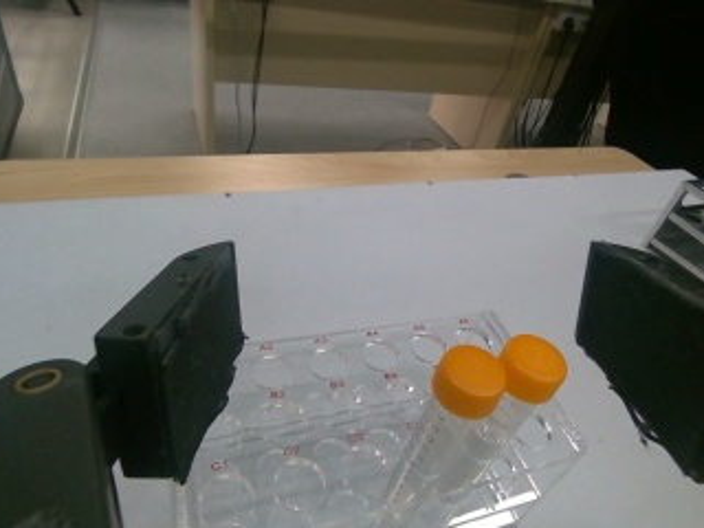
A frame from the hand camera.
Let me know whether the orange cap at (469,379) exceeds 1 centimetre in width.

yes

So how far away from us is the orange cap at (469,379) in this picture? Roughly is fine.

6 inches

